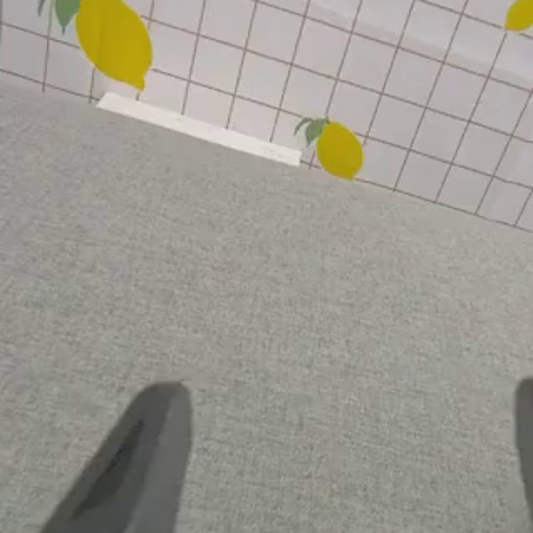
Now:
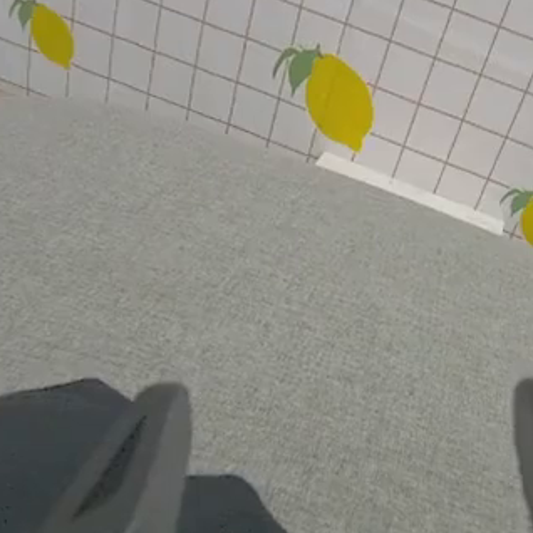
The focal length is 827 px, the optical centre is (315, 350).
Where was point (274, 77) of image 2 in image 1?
[40, 15]
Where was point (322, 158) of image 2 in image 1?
[104, 99]
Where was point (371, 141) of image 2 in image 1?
[154, 78]
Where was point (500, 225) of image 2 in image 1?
[296, 156]
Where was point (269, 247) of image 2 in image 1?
out of view
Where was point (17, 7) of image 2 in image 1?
out of view
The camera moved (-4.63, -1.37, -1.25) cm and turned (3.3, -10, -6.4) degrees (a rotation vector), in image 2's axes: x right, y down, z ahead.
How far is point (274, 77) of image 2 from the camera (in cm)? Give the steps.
Same point in image 1: (40, 15)
Lens distortion: small
Without the rotation = (40, 15) rotated by (-3.3, 10, 6.4) degrees = (230, 61)
Parallax in x = 230 - 274 = -44 px
Pixels from centre = 230 - 315 = -85 px
Depth = (focal length * move right - pixels from centre * move ahead) / parallax = (827 * (-4.63) - (-85) * (-1.25)) / (-44) = (-3829.01 - 106.25) / (-44) = -3935.26 / (-44) = 89.4 cm
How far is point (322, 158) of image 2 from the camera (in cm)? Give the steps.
Same point in image 1: (104, 99)
Lens distortion: small
Without the rotation = (104, 99) rotated by (-3.3, 10, 6.4) degrees = (280, 143)
Parallax in x = 280 - 322 = -42 px
Pixels from centre = 280 - 315 = -35 px
Depth = (focal length * move right - pixels from centre * move ahead) / parallax = (827 * (-4.63) - (-35) * (-1.25)) / (-42) = (-3829.01 - 43.75) / (-42) = -3872.76 / (-42) = 92.2 cm
